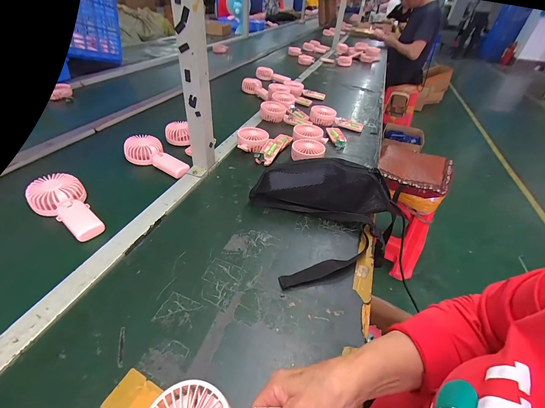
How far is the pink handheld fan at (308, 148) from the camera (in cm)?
69.7
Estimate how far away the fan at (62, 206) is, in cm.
48.4
